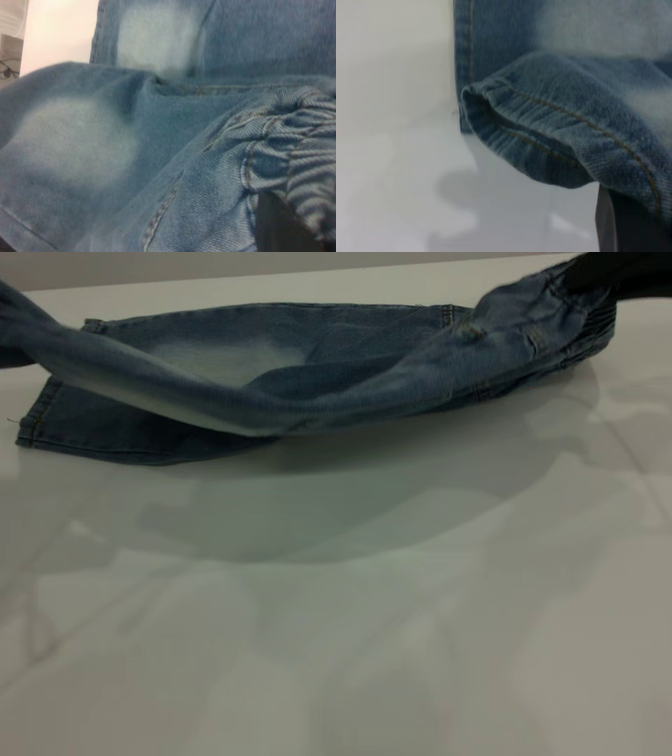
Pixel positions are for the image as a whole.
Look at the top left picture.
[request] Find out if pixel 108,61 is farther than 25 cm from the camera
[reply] yes
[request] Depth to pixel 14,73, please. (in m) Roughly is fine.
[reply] 1.61
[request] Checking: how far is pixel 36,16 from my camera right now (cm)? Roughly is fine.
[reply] 78
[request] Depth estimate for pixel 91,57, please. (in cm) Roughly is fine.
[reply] 54
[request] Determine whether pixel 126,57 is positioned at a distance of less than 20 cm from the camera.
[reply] no
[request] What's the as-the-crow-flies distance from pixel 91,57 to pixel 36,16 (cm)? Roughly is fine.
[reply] 34
